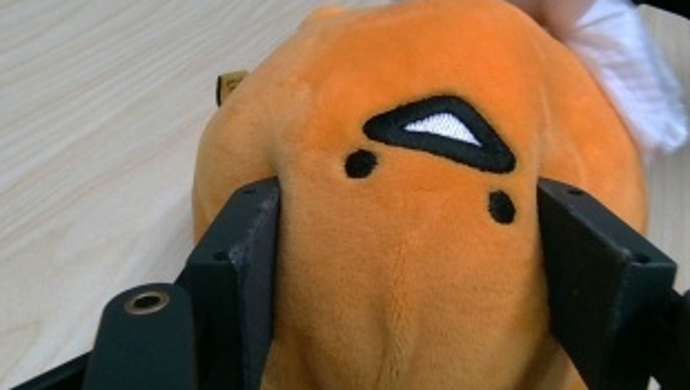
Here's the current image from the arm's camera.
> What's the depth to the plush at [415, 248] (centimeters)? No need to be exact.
8cm
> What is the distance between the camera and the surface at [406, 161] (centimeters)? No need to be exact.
9cm
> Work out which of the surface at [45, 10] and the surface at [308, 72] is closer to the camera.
The surface at [308, 72]
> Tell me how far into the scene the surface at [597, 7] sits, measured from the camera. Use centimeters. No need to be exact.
13cm
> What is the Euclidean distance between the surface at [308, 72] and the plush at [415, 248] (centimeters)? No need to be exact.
4cm
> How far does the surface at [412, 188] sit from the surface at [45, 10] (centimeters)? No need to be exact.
28cm
